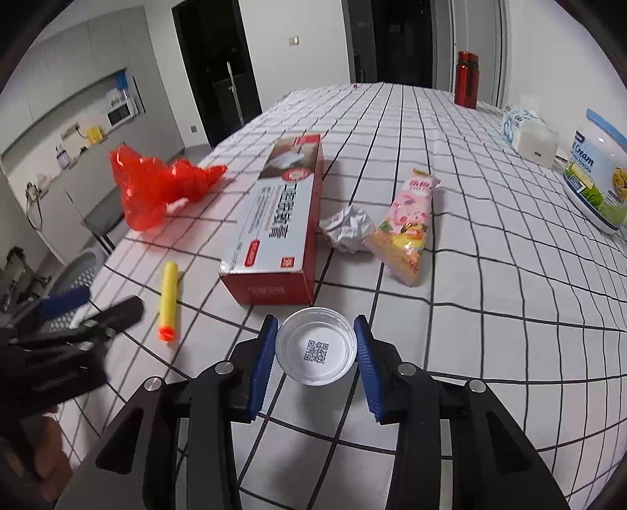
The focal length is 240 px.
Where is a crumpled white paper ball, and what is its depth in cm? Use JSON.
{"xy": [347, 230], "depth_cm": 16.2}
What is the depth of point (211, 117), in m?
2.25
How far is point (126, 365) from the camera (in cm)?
13.3
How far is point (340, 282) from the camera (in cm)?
16.1
